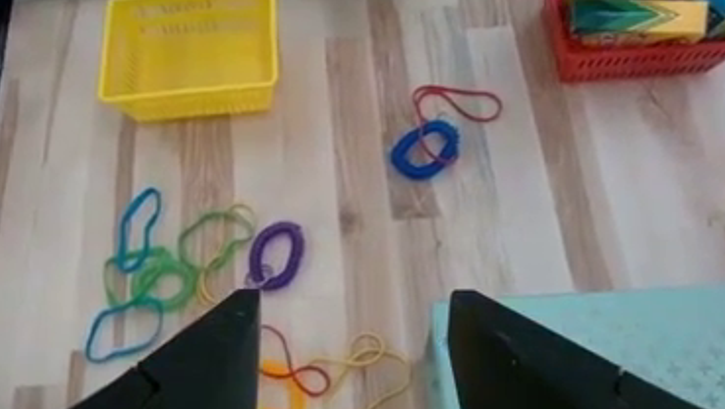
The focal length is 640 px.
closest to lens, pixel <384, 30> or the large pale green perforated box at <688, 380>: the large pale green perforated box at <688, 380>
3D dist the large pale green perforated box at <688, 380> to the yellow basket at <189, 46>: 480 millimeters
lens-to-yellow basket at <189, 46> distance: 594 millimeters
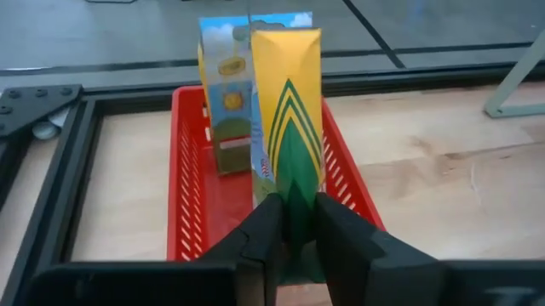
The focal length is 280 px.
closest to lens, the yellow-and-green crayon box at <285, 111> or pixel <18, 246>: the yellow-and-green crayon box at <285, 111>
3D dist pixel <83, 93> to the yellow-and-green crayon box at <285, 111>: 245 millimeters
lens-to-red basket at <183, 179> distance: 173 millimeters
